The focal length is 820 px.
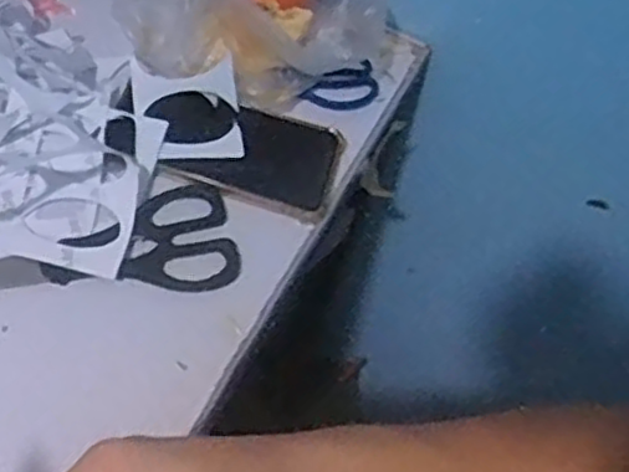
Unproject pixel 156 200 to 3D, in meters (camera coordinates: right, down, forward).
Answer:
(-0.111, -0.025, 0.561)

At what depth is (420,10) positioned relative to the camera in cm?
65.9

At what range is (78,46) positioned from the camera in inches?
24.28

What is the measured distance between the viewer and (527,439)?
1.373 feet

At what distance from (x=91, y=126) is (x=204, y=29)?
0.112 m

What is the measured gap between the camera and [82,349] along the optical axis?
499 millimetres

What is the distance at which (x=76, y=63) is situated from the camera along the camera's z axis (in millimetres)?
609

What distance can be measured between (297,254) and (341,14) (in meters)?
0.194

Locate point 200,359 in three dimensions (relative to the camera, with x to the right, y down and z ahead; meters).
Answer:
(-0.071, 0.074, 0.515)

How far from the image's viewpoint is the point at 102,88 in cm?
59.4

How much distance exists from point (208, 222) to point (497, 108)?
290 mm

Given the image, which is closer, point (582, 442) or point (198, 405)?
point (582, 442)

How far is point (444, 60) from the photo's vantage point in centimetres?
69.7

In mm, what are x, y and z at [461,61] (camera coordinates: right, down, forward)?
(121, -147, 685)

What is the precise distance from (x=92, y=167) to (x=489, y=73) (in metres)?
0.333

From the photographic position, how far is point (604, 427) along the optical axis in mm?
424

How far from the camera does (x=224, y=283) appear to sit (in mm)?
540

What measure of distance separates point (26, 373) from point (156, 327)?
81mm

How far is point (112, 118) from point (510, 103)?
1.087ft
